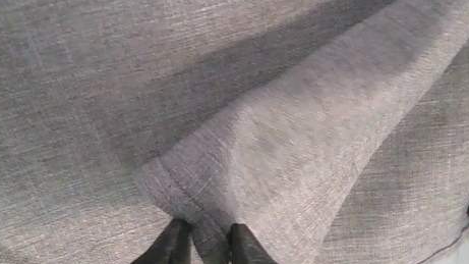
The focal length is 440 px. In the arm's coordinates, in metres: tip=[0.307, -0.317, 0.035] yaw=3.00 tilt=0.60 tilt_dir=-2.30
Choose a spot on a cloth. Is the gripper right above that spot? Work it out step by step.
Cloth: pixel (51, 89)
Where the gripper would land: (209, 232)
Error right in the picture ≈ -0.043 m
Error up in the picture ≈ 0.047 m
Picture right, in the arm's axes = (cos(yaw), sin(yaw)) = (cos(3.00), sin(3.00)) = (-0.990, 0.141)
Picture up, in the arm's axes = (-sin(yaw), cos(yaw)) = (-0.141, -0.990)
Move = error right × picture right + error up × picture up = -0.043 × (-0.990, 0.141) + 0.047 × (-0.141, -0.990) = (0.036, -0.053) m
Goal = tip + move = (0.307, -0.317) + (0.036, -0.053) = (0.343, -0.370) m
Length of the move = √(0.036² + (-0.053)²) = 0.064 m
Lined up (within 0.02 m)? 0.064 ≥ 0.02, so no
